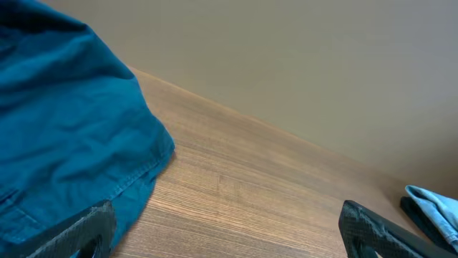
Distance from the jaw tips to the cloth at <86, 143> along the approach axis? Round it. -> 15 cm
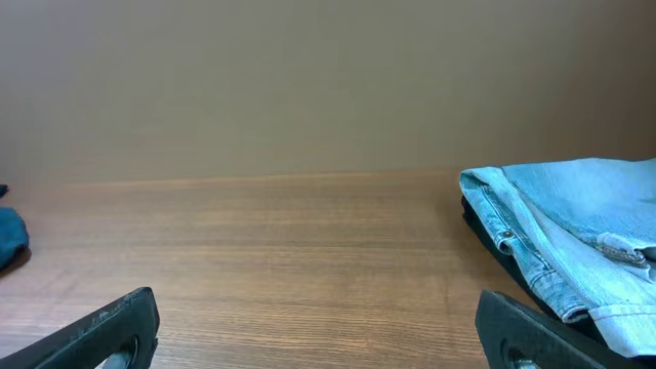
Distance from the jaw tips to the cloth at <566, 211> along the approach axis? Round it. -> 22 cm
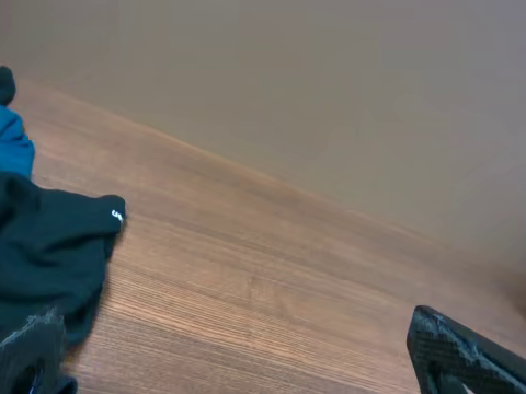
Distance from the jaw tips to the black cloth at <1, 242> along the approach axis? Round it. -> 16 cm
